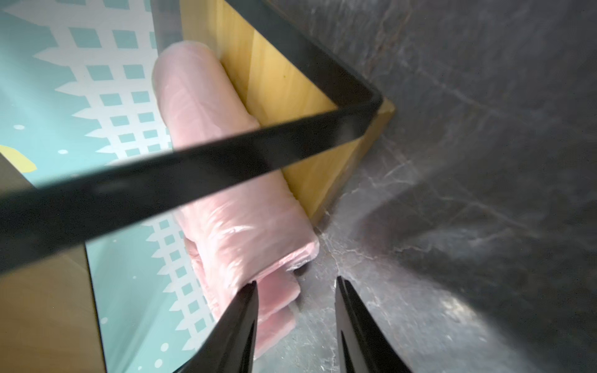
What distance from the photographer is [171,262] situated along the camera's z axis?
0.757 meters

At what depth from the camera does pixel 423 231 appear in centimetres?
7.9

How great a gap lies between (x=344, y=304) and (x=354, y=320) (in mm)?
11

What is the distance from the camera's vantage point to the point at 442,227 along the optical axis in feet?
0.238

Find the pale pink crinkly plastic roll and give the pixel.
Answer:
[252,238]

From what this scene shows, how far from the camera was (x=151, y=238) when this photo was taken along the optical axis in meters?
0.768

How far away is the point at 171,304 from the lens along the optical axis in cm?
70.6

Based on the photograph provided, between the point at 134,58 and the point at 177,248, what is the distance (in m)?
0.615

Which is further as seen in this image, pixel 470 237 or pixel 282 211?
pixel 282 211

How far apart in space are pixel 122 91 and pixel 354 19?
1.708 feet

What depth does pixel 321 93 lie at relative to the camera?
87 mm

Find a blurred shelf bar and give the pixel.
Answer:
(193,171)

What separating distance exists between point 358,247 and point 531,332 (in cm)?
6.0

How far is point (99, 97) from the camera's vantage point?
40.9cm

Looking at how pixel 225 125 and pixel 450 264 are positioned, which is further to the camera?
pixel 225 125

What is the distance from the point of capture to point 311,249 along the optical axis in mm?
106

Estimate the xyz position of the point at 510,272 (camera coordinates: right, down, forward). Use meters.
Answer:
(0.064, 0.025, 0.061)

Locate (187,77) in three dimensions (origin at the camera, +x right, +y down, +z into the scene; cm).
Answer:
(-6.2, -5.6, 12.2)

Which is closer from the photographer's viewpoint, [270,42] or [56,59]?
[270,42]
